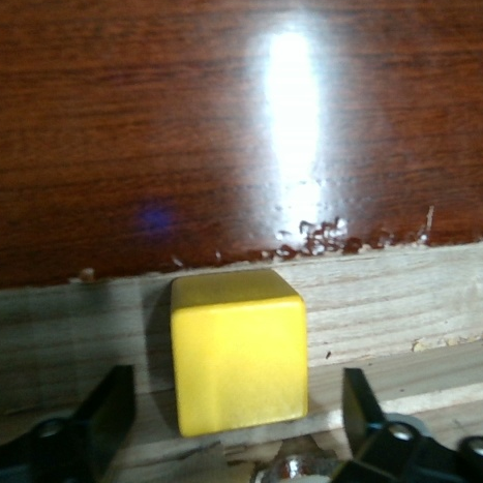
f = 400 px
Q: In the wrist cam view, is the yellow block at (239, 327) up or down from where the gripper points, and by how much?
A: 1.1 inches up
